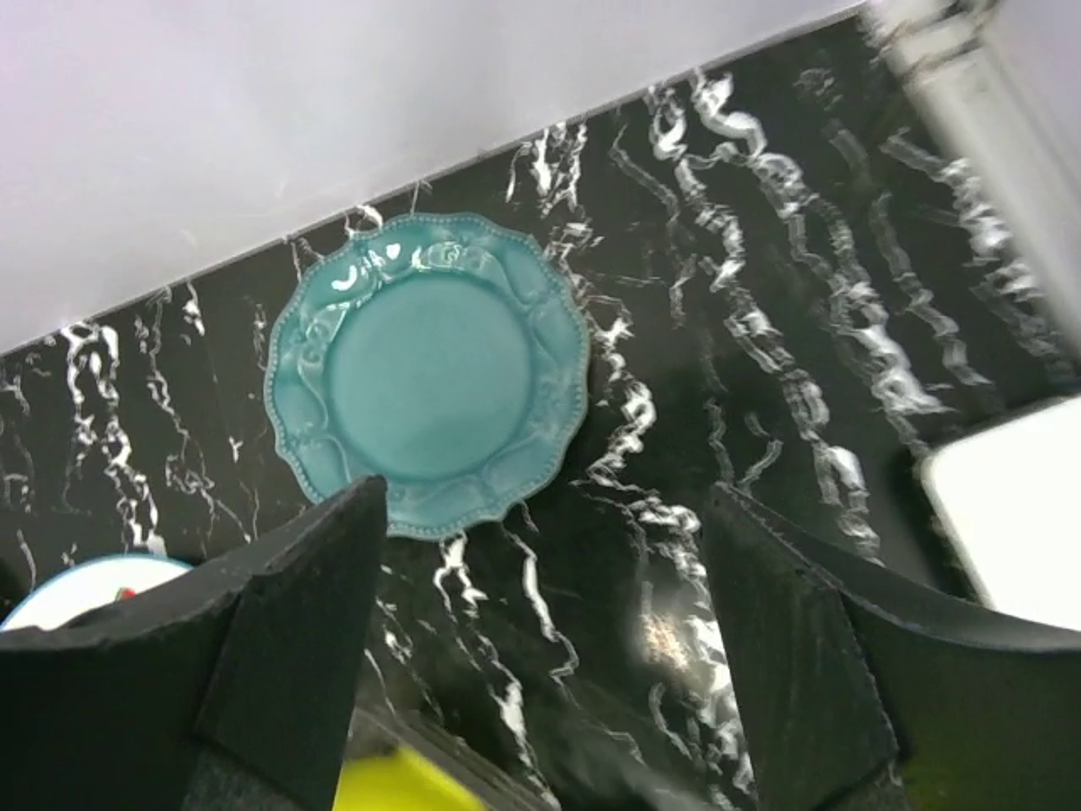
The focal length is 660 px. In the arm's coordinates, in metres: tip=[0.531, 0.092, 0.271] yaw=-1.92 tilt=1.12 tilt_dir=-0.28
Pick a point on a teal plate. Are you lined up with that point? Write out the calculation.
Teal plate: pixel (426, 367)
Spot straight below the gripper: (607, 547)
Error right in the image ~ -0.111 m
Error up in the image ~ 0.114 m
Image right, in the arm's axes = (cos(yaw), sin(yaw)) = (cos(-1.92), sin(-1.92)) = (-0.342, -0.940)
Image up, in the arm's axes = (-sin(yaw), cos(yaw)) = (0.940, -0.342)
Move = error right * image right + error up * image up = -0.111 * (-0.342, -0.940) + 0.114 * (0.940, -0.342) = (0.145, 0.065) m
Target = tip + move = (0.531, 0.092) + (0.145, 0.065) = (0.676, 0.157) m
Distance to move = sqrt(0.145**2 + 0.065**2) = 0.159 m
Lined up (within 0.02 m)? 0.159 >= 0.02, so no
